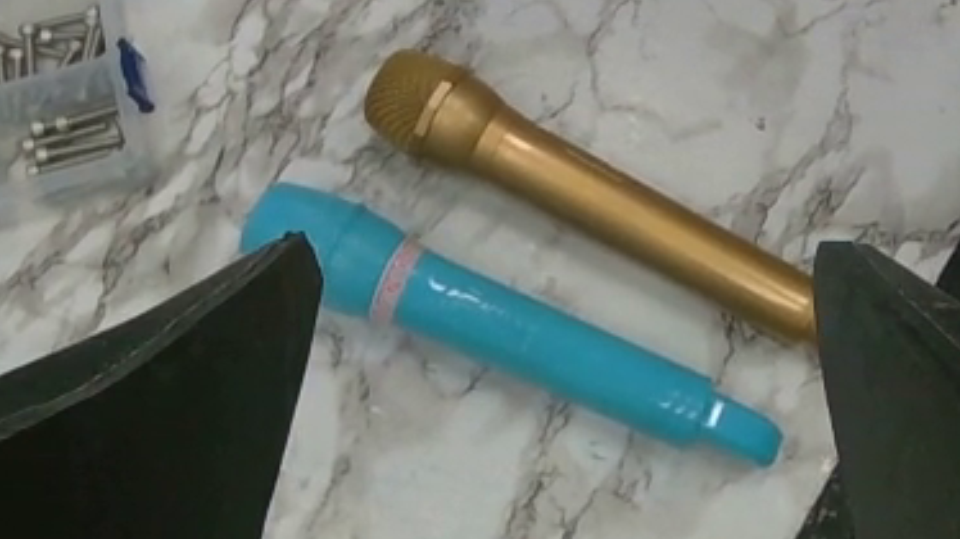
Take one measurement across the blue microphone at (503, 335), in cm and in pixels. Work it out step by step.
Physical span ~ 23.1 cm
Edges: (254, 211), (764, 466)
Span in pixels = sqrt((764 - 254)**2 + (466 - 211)**2) = 570 px
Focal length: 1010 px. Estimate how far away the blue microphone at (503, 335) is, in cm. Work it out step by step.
Distance from the camera = focal length * physical span / span in pixels = 1010 * 23.1 / 570 = 40.9 cm
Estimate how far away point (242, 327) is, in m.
0.120
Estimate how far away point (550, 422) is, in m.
0.424
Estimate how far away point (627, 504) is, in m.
0.415
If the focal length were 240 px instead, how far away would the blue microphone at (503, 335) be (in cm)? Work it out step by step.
Distance from the camera = focal length * physical span / span in pixels = 240 * 23.1 / 570 = 9.7 cm
